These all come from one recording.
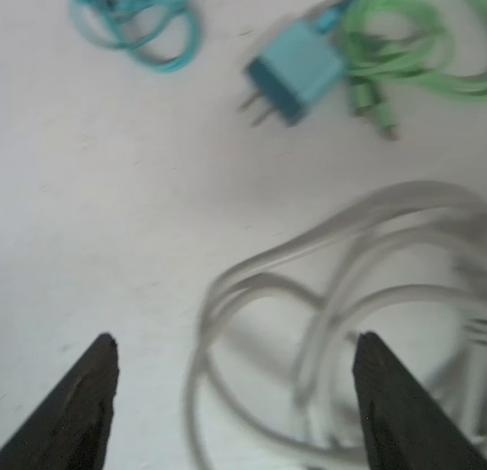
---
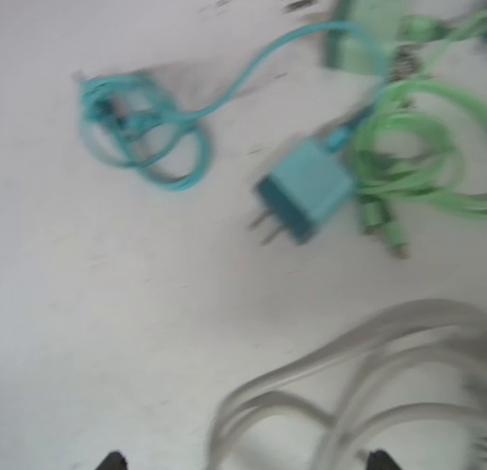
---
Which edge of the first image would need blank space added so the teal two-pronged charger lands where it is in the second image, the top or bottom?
top
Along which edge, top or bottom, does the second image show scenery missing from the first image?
top
